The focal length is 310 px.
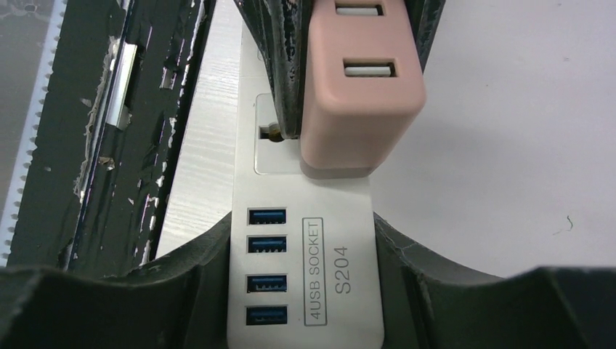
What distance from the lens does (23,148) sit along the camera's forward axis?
0.260 m

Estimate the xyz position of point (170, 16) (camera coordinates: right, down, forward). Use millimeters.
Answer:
(-113, -132, 259)

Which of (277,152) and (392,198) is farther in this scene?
(392,198)

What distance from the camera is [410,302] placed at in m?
0.071

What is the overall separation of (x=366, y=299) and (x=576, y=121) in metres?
0.245

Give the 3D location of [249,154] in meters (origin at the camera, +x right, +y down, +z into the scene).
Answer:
(-0.021, -0.008, 0.113)

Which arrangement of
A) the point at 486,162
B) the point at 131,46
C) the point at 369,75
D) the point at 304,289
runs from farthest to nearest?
the point at 131,46 → the point at 486,162 → the point at 304,289 → the point at 369,75

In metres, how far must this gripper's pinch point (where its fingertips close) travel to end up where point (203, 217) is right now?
0.130

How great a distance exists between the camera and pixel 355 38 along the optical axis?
73mm

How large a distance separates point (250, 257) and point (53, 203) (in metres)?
0.243

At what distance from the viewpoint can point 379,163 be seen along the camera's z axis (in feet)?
0.319

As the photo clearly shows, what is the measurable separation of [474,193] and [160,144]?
9.89 inches

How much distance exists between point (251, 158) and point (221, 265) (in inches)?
1.52

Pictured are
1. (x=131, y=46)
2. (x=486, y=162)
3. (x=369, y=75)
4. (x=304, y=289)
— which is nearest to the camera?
(x=369, y=75)

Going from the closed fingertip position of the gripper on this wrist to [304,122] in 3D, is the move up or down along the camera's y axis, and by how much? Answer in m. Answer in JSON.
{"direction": "up", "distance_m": 0.032}

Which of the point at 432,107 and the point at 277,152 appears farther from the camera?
the point at 432,107

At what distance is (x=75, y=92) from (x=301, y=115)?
256 millimetres

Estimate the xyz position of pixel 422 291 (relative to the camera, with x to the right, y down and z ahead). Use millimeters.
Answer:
(24, 24, 64)

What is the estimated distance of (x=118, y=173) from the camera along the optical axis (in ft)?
0.838

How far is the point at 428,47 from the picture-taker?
0.085 metres

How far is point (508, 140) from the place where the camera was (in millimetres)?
239

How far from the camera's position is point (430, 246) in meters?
0.239

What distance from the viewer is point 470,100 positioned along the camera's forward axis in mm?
242

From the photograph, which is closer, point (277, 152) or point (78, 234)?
point (277, 152)

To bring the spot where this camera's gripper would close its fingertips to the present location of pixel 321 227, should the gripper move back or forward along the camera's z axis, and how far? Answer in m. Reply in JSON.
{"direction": "back", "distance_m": 0.044}

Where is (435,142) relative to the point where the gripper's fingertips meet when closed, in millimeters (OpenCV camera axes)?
(101, -42, 93)

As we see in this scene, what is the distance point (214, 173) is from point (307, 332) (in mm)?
181
